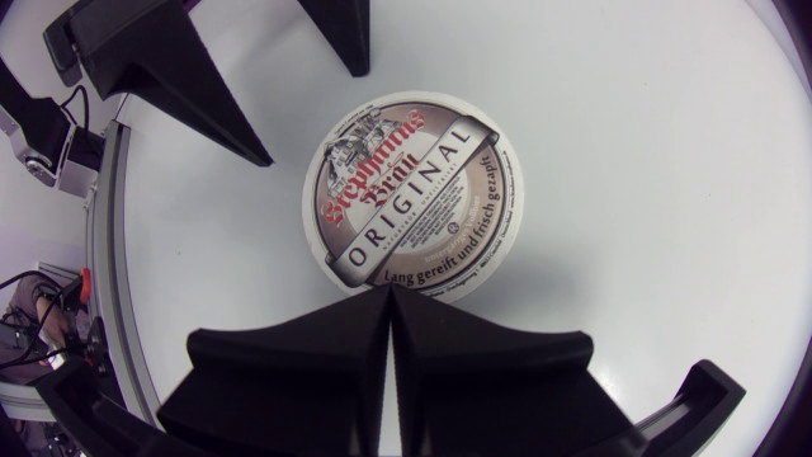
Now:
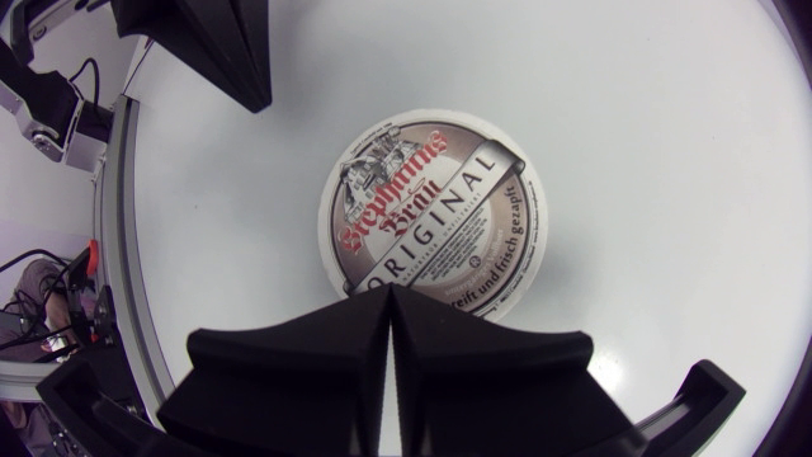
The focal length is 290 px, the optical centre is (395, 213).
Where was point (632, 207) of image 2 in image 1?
[608, 277]
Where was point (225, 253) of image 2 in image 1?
[206, 291]
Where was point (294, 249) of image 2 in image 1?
[267, 298]
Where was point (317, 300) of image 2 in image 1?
hidden
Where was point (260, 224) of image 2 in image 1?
[237, 268]
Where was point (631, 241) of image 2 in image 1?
[602, 313]
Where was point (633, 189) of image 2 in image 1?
[612, 258]
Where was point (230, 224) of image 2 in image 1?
[210, 263]
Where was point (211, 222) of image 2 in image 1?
[194, 259]
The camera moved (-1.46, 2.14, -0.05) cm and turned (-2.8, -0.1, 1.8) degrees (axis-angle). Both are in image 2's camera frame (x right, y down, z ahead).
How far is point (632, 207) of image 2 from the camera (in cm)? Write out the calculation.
In image 1: (608, 277)
Lens distortion: too large to triangulate
Depth by eye ≈ 9.3 cm
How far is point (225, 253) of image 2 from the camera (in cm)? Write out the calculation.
In image 1: (206, 291)
Lens distortion: too large to triangulate
Depth by eye ≈ 15.5 cm
